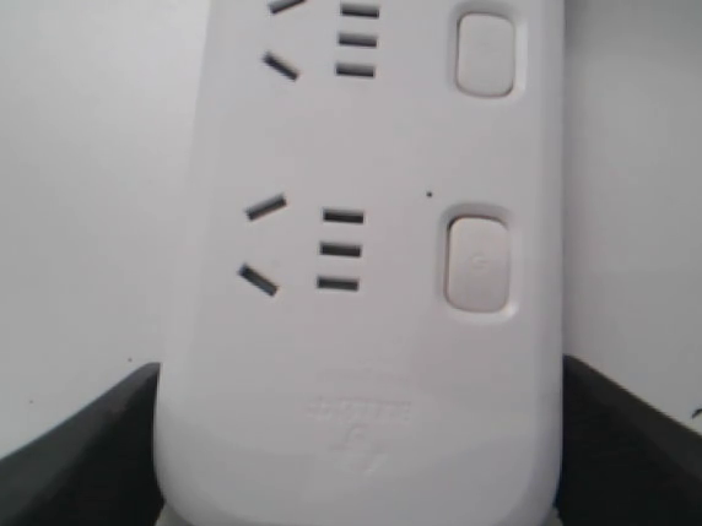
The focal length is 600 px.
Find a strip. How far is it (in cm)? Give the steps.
Position in the image: (366, 369)
Endpoints: (199, 277), (561, 279)
Apparent span = √((561 - 199)² + (279 - 277)²) = 362 px
True span ≈ 6.6 cm
Depth = focal length × true span / apparent span = 600 × 6.6 / 362 = 10.9 cm
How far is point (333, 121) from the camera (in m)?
0.11
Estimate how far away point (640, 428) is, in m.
0.09
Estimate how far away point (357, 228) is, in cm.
10.9
